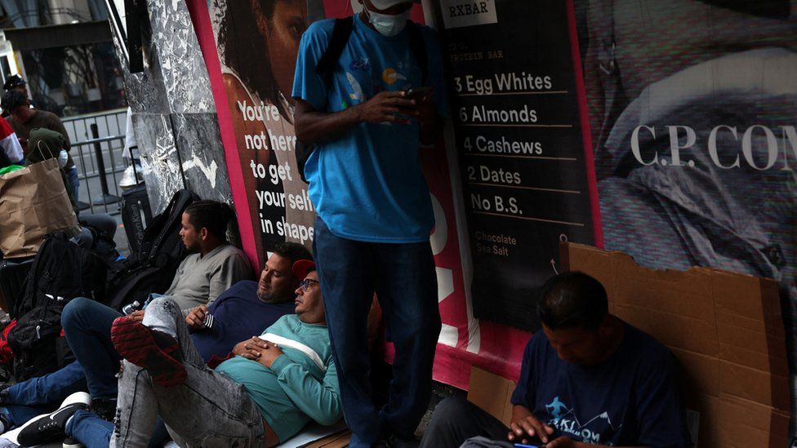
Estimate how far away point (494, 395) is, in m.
3.75
